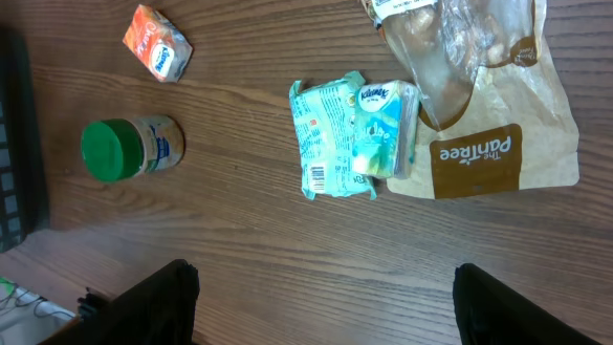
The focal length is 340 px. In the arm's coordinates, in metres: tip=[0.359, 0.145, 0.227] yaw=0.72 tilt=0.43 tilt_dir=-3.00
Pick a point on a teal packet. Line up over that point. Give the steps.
Teal packet: pixel (322, 105)
Where the gripper would land: (421, 155)
Error right in the image ≈ -0.090 m
Error up in the image ≈ 0.037 m
Image right, in the arm's axes = (cos(yaw), sin(yaw)) = (cos(0.72), sin(0.72)) = (0.752, 0.659)
Image up, in the arm's axes = (-sin(yaw), cos(yaw)) = (-0.659, 0.752)
Move = error right * image right + error up * image up = -0.090 * (0.752, 0.659) + 0.037 * (-0.659, 0.752) = (-0.092, -0.031) m
Goal = tip + move = (0.359, 0.145) + (-0.092, -0.031) = (0.267, 0.114) m
Distance to move = sqrt((-0.092)^2 + (-0.031)^2) = 0.097 m
Lined up to begin with (within 0.02 m)? 0.097 >= 0.02, so no
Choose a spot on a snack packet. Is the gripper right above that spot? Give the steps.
Snack packet: pixel (154, 40)
Where the gripper would land: (421, 155)
Error right in the image ≈ -0.294 m
Error up in the image ≈ 0.103 m
Image right, in the arm's axes = (cos(yaw), sin(yaw)) = (cos(0.72), sin(0.72)) = (0.752, 0.659)
Image up, in the arm's axes = (-sin(yaw), cos(yaw)) = (-0.659, 0.752)
Move = error right * image right + error up * image up = -0.294 * (0.752, 0.659) + 0.103 * (-0.659, 0.752) = (-0.289, -0.116) m
Goal = tip + move = (0.359, 0.145) + (-0.289, -0.116) = (0.070, 0.029) m
Distance to move = sqrt((-0.289)^2 + (-0.116)^2) = 0.311 m
Lined up (within 0.02 m)? 0.311 >= 0.02, so no
